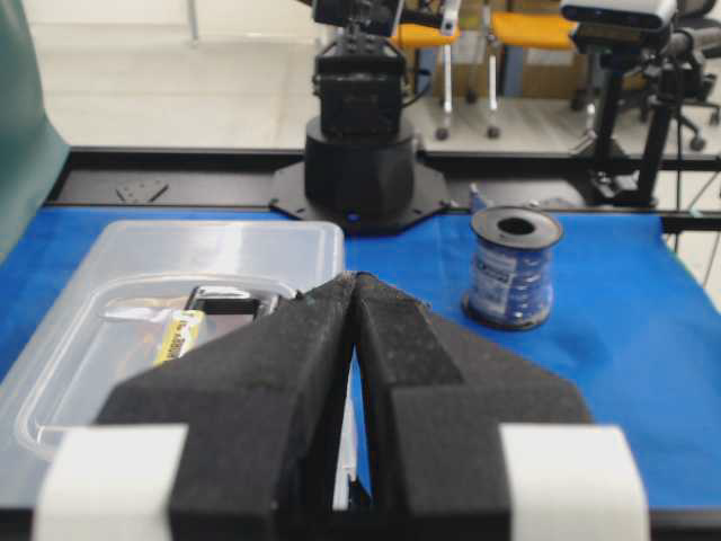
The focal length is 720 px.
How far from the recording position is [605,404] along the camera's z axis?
0.347 ft

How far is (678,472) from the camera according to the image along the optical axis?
0.088m

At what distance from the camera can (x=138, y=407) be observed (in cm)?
6.5

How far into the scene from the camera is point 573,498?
0.181ft

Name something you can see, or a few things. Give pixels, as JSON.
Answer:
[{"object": "tool box", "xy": [215, 242]}]

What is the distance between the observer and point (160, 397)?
65 mm

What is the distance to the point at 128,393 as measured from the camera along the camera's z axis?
67 mm

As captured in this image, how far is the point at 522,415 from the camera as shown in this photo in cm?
6.2
